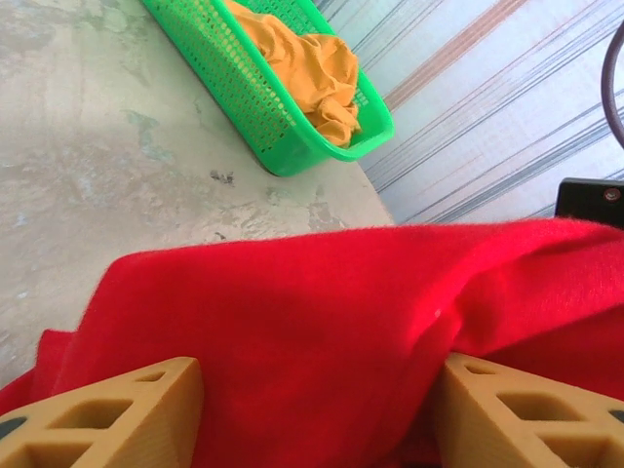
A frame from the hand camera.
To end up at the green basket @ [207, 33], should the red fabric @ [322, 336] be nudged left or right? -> Left.
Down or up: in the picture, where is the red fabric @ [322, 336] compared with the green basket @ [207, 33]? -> Down.
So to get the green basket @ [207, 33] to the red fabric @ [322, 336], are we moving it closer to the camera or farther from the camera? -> Closer.
